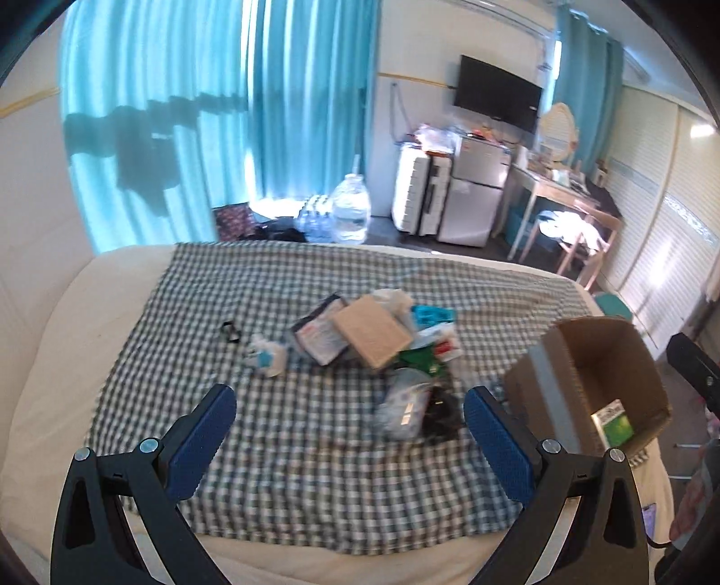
* **the spot at (581,360) observed depth:** 15.5 in
* **sensor-to-checked cloth seen at (279,468) distance:** 12.0 in
* **distance from camera to the spot at (322,166):** 77.5 in
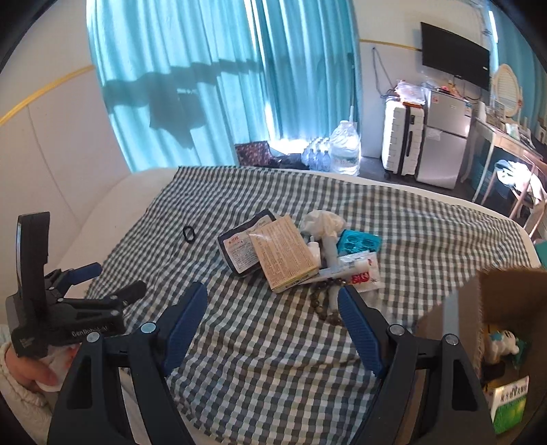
* **the tan box seen at (285,250) observed depth:** 12.2 in
* **sensor-to-dark foil pouch seen at (241,248) distance:** 14.2 in
* **distance from camera to the tube seen at (345,265):** 11.7 in
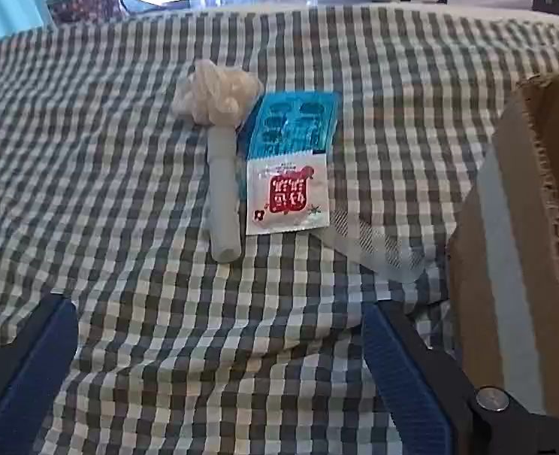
* **the long white brush seen at (222,192) observed depth:** 14.3 in
* **sensor-to-small red-and-white sachet seen at (285,195) distance:** 13.8 in
* **distance from camera to the open cardboard box seen at (515,201):** 7.5 in
